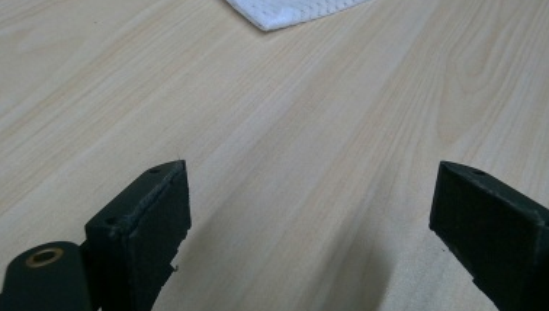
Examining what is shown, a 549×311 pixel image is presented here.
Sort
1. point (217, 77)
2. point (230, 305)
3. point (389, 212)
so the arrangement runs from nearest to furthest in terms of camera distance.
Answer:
point (230, 305)
point (389, 212)
point (217, 77)

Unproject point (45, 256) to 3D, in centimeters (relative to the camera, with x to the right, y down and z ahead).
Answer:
(-4.4, 1.9, 6.1)

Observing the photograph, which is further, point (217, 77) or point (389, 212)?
point (217, 77)

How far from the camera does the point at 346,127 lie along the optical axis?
0.142 metres

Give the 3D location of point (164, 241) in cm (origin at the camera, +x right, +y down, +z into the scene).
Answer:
(-2.6, 2.1, 7.6)

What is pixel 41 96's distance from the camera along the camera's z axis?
135 millimetres

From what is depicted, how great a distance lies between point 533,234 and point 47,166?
0.150 m

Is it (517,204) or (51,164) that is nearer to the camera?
(517,204)

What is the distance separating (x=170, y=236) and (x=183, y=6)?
0.136m

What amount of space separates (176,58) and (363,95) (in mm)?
91

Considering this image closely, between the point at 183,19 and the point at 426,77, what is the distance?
0.424 feet

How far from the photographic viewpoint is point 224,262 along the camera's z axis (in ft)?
0.360

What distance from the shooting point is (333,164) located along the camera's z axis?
132 millimetres

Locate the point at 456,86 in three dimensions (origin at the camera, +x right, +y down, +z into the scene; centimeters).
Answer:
(9.5, -3.6, 16.0)

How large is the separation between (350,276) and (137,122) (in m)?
0.104

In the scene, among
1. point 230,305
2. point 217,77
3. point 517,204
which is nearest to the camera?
point 517,204

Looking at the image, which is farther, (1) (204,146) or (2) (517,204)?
(1) (204,146)

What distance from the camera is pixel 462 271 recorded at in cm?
11.5

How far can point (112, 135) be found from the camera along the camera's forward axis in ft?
0.423

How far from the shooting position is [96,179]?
4.71 inches

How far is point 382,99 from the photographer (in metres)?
0.151

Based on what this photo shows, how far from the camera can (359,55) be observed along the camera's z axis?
6.46 inches
